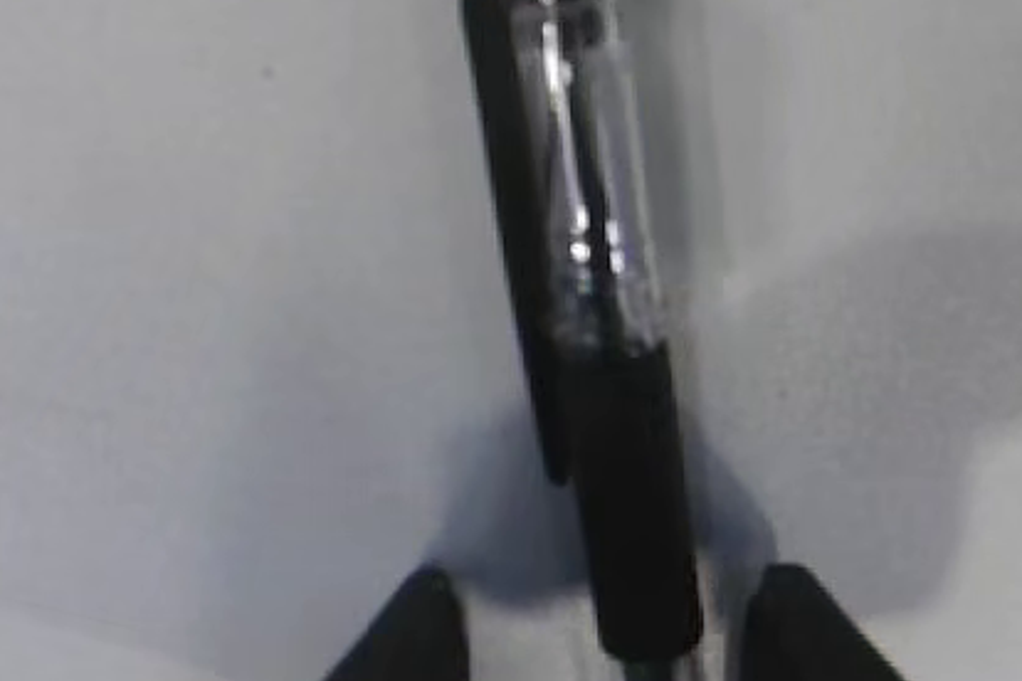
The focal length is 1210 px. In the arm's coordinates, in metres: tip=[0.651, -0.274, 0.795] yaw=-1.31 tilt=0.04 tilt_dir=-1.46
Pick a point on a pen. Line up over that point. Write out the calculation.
Pen: pixel (610, 376)
Spot straight below the gripper: (597, 604)
Error right in the picture ≈ 0.000 m
Error up in the picture ≈ 0.028 m
Picture right, in the arm's axes = (cos(yaw), sin(yaw)) = (cos(-1.31), sin(-1.31)) = (0.258, -0.966)
Picture up, in the arm's axes = (-sin(yaw), cos(yaw)) = (0.966, 0.258)
Move = error right × picture right + error up × picture up = 0.000 × (0.258, -0.966) + 0.028 × (0.966, 0.258) = (0.027, 0.007) m
Goal = tip + move = (0.651, -0.274) + (0.027, 0.007) = (0.678, -0.267) m
Distance to move = √(0.027² + 0.007²) = 0.028 m
Lined up before moving (within 0.02 m)? 0.028 ≥ 0.02, so no
